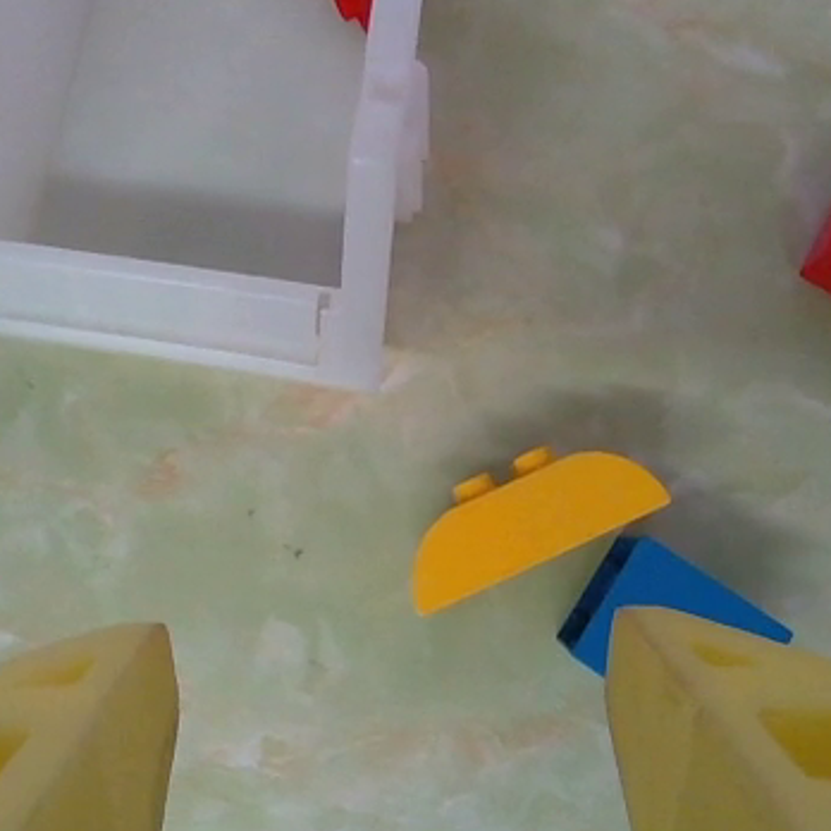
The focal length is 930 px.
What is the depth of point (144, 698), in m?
0.083
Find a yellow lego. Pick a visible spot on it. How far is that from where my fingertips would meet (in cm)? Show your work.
Where the fingertips would meet: at (389, 659), depth: about 9.3 cm
Yellow lego: at (559, 502), depth: about 21.5 cm
Forward = object depth - fingertip depth = 21.5 - 9.3 = 12.2 cm
Right of the fingertips: about 4.2 cm
Down from the fingertips: about 1.1 cm
Total distance = sqrt(forward^2 + right^2 + down^2) = sqrt(12.2^2 + 4.2^2 + 1.1^2) = 12.9 cm
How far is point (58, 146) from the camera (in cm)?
27.8
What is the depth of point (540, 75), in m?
0.275
